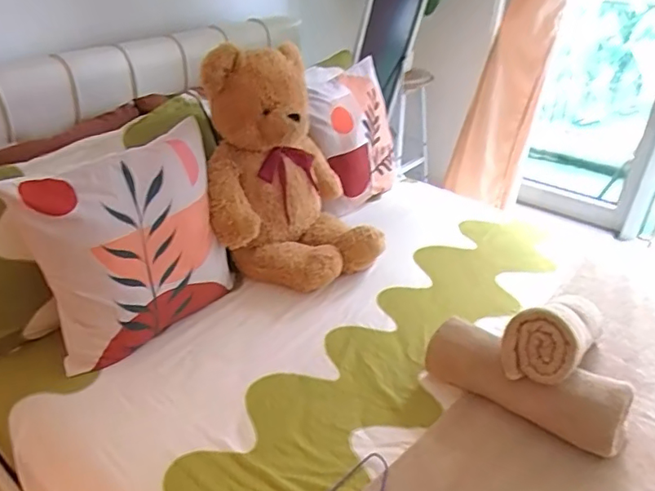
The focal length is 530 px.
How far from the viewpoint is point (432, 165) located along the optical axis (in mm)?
2622

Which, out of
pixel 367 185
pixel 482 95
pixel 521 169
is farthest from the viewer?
pixel 521 169

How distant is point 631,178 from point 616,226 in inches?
8.18

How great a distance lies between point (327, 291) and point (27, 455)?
0.661m

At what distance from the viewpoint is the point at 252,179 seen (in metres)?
1.158

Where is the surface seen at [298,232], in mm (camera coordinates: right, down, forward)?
(-72, -33, 1270)

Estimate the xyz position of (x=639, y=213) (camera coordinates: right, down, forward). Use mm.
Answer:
(1271, -132, 2251)

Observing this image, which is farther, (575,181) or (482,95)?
(575,181)

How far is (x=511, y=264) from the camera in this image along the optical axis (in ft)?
4.312

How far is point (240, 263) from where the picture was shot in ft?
4.022

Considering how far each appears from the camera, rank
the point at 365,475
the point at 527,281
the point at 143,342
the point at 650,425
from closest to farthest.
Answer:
1. the point at 365,475
2. the point at 650,425
3. the point at 143,342
4. the point at 527,281

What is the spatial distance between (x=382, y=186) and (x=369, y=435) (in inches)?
32.67

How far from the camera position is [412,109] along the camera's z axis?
2373 millimetres

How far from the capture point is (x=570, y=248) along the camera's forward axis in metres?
1.344

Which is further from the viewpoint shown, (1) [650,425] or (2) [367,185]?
(2) [367,185]

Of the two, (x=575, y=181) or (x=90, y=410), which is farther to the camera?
(x=575, y=181)

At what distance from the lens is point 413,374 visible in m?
1.018

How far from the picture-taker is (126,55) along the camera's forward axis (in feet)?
4.640

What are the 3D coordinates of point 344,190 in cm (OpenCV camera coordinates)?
(4.5, -14.9, 143.0)

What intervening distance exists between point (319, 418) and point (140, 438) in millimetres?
304

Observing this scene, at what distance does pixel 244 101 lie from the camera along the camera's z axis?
1.088 m

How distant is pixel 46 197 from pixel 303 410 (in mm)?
585

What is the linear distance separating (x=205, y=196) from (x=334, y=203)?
434mm
